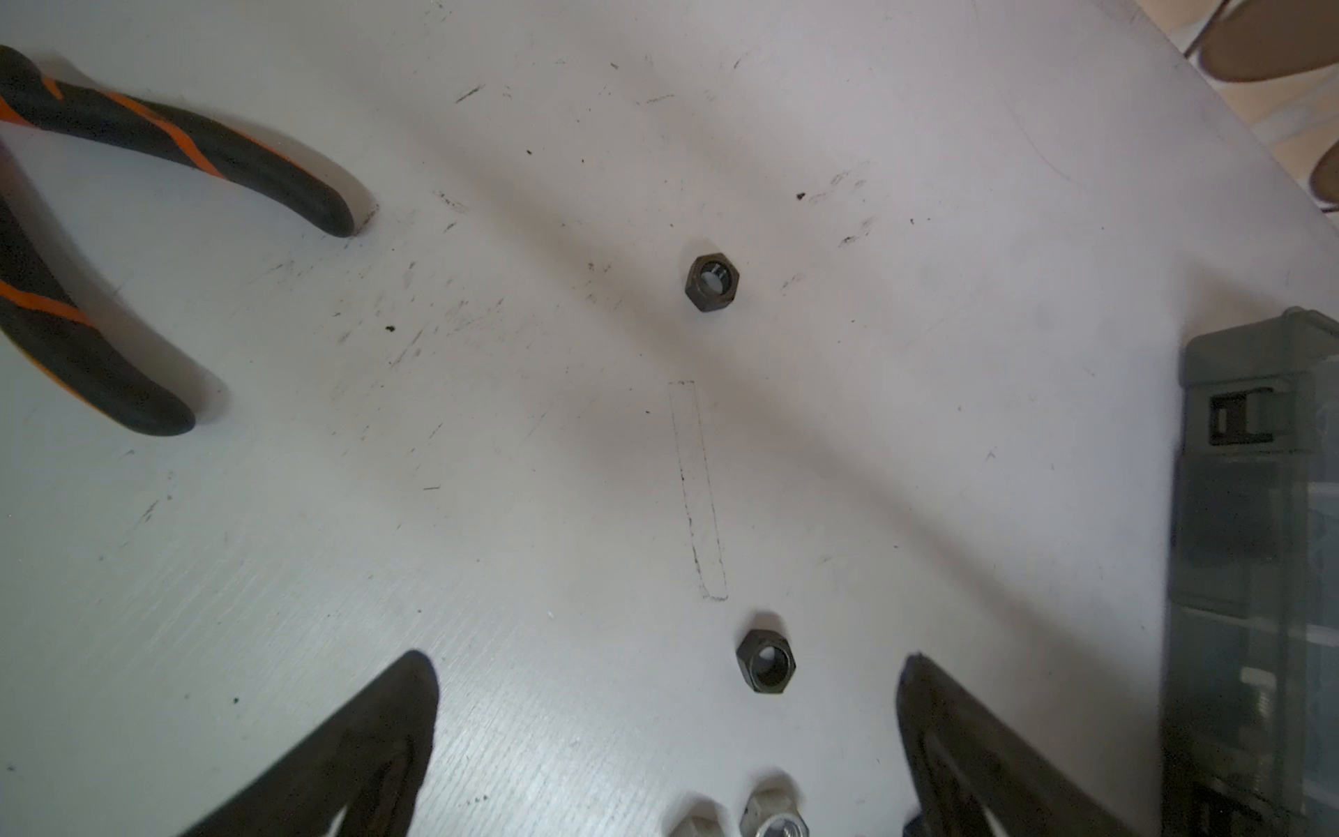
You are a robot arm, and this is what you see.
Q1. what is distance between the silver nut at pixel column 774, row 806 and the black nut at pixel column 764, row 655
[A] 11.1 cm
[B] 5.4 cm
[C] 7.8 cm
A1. [B] 5.4 cm

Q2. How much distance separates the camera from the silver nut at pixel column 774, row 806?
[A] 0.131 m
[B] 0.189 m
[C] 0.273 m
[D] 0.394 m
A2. [B] 0.189 m

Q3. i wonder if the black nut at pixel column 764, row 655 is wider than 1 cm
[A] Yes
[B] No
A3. [A] Yes

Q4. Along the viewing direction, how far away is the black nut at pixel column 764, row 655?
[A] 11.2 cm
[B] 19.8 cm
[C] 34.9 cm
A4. [B] 19.8 cm

